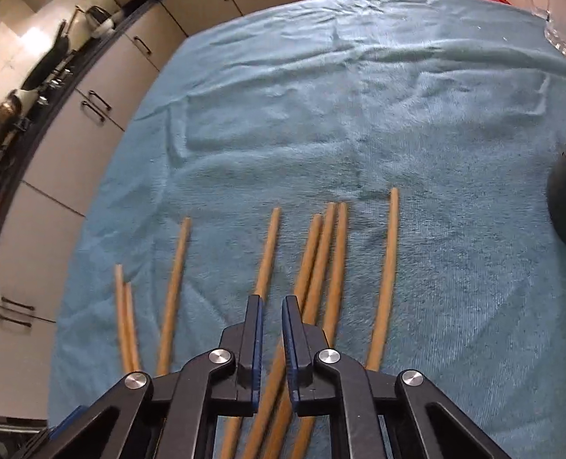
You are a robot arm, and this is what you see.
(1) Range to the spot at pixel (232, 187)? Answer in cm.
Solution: Approximately 19.8 centimetres.
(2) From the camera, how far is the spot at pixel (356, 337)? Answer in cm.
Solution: The spot at pixel (356, 337) sits about 13.1 centimetres away.
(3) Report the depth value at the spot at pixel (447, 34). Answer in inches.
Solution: 7.6 inches.
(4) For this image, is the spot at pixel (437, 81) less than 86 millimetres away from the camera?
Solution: No.
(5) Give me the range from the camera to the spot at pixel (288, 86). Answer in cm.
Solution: I'd say 22.6 centimetres.
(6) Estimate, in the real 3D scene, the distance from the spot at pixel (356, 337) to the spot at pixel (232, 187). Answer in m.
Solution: Straight line: 0.134 metres.
